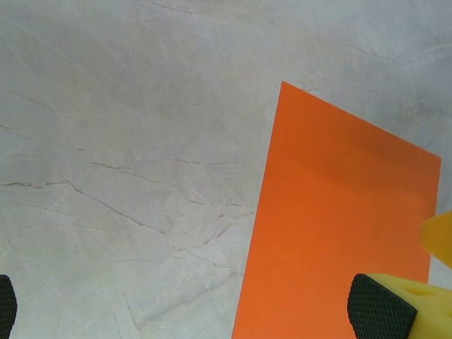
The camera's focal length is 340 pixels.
Are my fingertips within 0.49 m of the orange sheet at <349, 192>?

Yes.

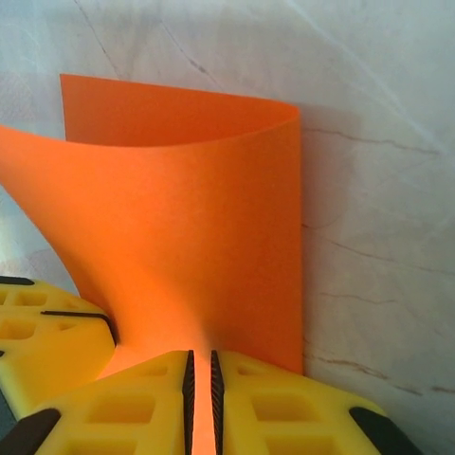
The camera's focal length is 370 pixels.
Are my fingertips within 0.07 m of the orange sheet at <164, 203>?

Yes.

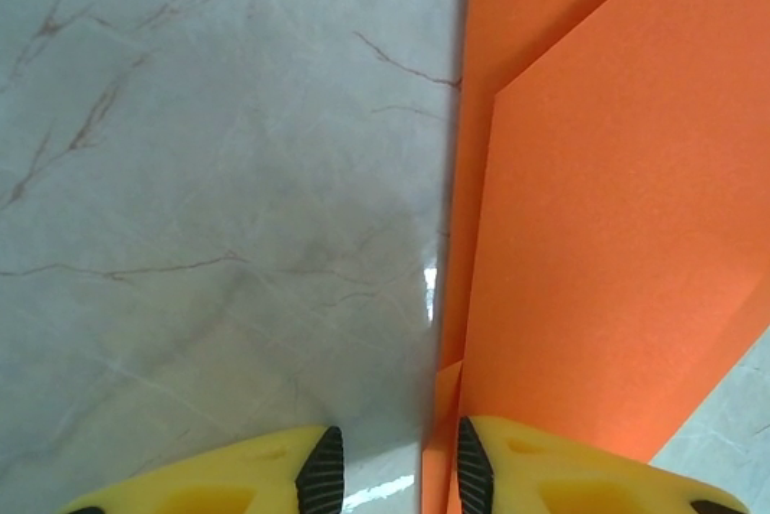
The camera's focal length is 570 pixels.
Are my fingertips within 0.1 m of the orange sheet at <672, 147>?

Yes.

